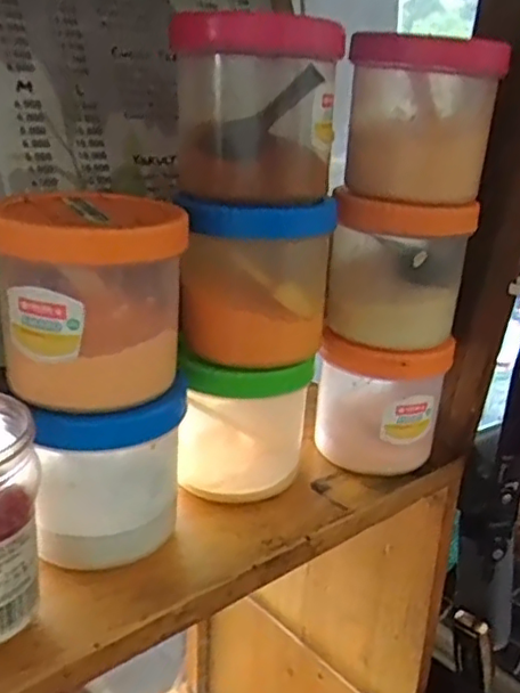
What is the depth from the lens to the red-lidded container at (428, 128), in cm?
40.7
